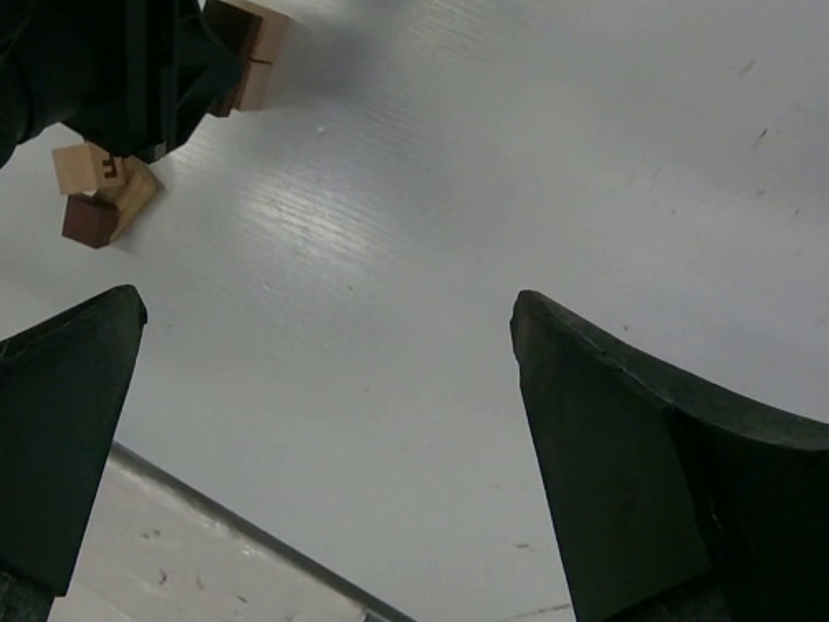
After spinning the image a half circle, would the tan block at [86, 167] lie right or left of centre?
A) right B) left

A) right

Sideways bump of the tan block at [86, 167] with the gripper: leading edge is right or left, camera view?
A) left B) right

A) left

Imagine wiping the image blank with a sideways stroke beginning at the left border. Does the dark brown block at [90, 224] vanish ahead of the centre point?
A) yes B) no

A) yes

